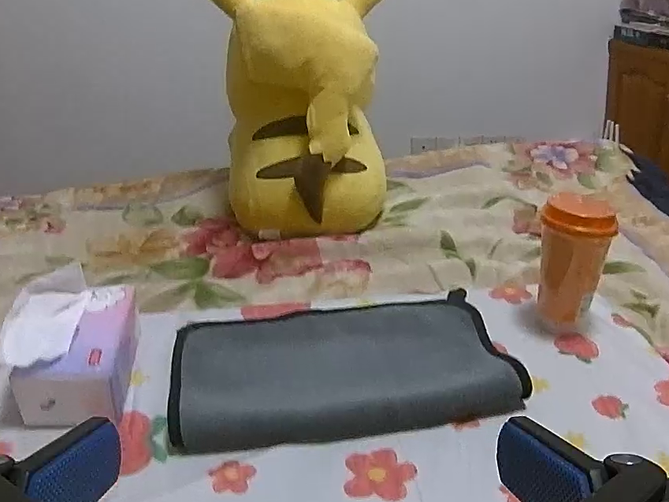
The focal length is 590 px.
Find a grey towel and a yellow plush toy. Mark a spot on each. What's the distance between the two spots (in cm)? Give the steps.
Grey towel: pixel (340, 373), depth: about 51.8 cm
Yellow plush toy: pixel (308, 113), depth: about 77.1 cm
Offset in the image plane: about 31.3 cm
Depth offset = 77.1 - 51.8 = 25.3 cm
Distance = sqrt(offset in the image plane^2 + depth offset^2) = sqrt(31.3^2 + 25.3^2) = 40.2 cm
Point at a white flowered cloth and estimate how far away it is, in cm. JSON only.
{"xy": [308, 499], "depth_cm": 40.4}
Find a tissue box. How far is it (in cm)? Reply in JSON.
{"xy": [72, 357], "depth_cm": 46.1}
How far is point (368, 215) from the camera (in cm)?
87.2
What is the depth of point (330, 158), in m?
0.78
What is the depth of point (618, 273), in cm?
73.0
